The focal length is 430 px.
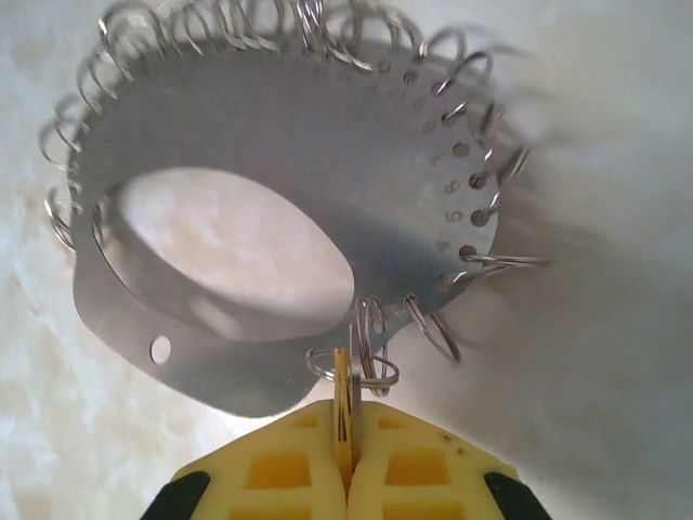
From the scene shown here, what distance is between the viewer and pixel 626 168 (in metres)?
0.107

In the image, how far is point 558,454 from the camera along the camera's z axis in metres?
0.108

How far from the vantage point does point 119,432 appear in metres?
0.165

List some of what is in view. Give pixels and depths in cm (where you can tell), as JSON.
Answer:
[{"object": "keyring", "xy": [249, 141]}, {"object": "thin brass-gold key", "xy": [342, 385], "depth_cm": 7.6}]

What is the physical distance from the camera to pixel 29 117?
0.201m

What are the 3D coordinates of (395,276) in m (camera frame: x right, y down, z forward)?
(0.014, 0.004, 0.125)

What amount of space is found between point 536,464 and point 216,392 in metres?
0.102

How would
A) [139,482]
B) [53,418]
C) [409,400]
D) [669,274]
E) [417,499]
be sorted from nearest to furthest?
[417,499]
[669,274]
[409,400]
[139,482]
[53,418]

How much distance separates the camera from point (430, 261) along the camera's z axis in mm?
121

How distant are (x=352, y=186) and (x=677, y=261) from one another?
0.087 m

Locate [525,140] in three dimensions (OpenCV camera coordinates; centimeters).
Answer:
(4.9, -3.4, 11.6)

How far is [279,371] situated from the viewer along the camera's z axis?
0.139 meters

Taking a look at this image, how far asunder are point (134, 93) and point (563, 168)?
0.161 m

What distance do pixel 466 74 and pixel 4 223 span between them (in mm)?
217

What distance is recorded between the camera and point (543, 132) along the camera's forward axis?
11.5 centimetres

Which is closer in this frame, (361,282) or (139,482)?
(361,282)

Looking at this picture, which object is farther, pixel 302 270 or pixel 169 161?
pixel 169 161

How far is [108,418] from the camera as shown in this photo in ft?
0.550
